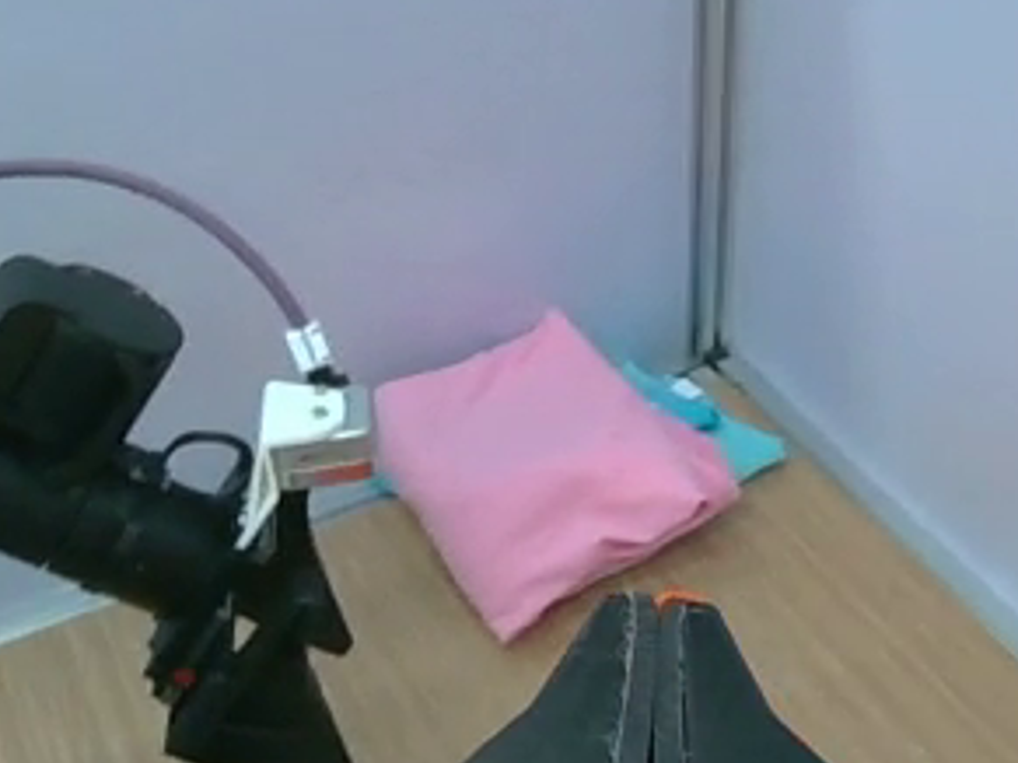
[request] Edge to edge, how wide is the cloth located at column 543, row 477?
[reply] Roughly 7.0 in
